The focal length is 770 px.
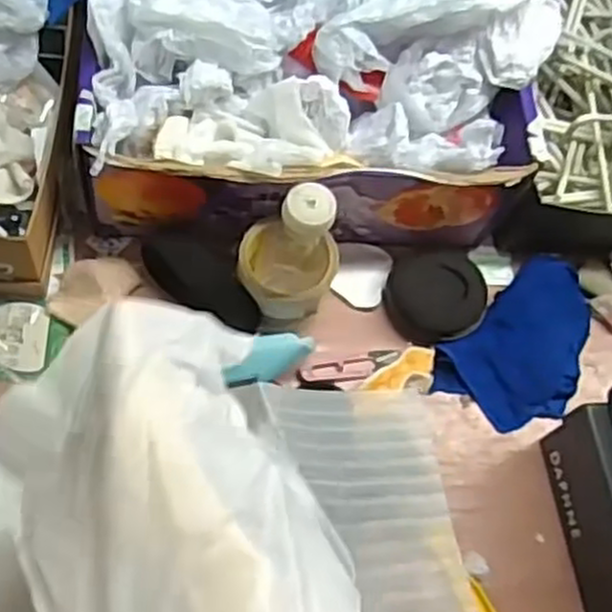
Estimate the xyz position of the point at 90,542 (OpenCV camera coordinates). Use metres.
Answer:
(-0.104, 0.113, 0.359)

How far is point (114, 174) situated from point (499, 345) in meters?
0.389

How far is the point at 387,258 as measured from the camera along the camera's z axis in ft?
2.590

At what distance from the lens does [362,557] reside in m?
0.620

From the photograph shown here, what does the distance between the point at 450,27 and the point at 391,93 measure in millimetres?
70

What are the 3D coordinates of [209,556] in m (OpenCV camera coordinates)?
(-0.046, 0.116, 0.355)

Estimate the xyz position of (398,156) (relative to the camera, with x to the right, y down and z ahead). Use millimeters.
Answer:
(78, -132, 692)

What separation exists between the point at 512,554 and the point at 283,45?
19.06 inches

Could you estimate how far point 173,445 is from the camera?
37.2 cm

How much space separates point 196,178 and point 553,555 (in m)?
0.447

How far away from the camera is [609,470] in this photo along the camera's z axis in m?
0.652

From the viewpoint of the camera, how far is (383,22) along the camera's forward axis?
66.6cm

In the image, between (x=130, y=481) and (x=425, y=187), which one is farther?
(x=425, y=187)

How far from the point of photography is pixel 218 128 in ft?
2.243

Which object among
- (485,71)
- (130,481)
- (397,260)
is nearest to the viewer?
(130,481)

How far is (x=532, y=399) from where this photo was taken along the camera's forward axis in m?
0.750

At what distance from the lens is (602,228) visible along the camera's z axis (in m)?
0.783

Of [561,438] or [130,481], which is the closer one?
[130,481]

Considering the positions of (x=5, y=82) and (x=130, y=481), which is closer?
(x=130, y=481)

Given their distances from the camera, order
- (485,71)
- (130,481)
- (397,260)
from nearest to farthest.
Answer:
(130,481) < (485,71) < (397,260)

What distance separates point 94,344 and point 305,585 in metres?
0.171

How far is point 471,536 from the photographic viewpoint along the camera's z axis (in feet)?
2.338

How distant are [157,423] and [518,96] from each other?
0.498 meters
